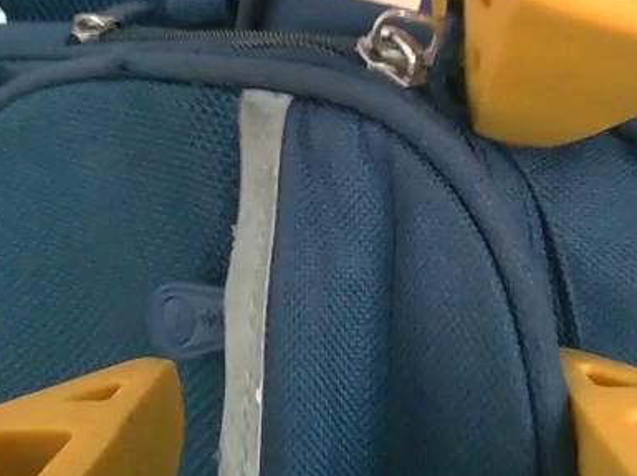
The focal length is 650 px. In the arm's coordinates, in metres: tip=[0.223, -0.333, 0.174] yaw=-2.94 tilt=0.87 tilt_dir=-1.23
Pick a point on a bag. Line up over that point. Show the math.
Bag: at (344, 314)
Where the gripper would land: (346, 379)
Offset right in the image ≈ 0.001 m
Offset up in the image ≈ 0.007 m
Image right, in the arm's axes = (cos(yaw), sin(yaw)) = (cos(-2.94), sin(-2.94)) = (-0.980, -0.200)
Image up, in the arm's axes = (-sin(yaw), cos(yaw)) = (0.200, -0.980)
Move = offset right * image right + offset up * image up = 0.001 * (-0.980, -0.200) + 0.007 * (0.200, -0.980) = (0.000, -0.007) m
New position = tip + move = (0.223, -0.333) + (0.000, -0.007) = (0.223, -0.340) m
Length of the move = sqrt(0.000^2 + (-0.007)^2) = 0.007 m
Lined up to begin with (within 0.02 m)? 0.007 < 0.02, so yes
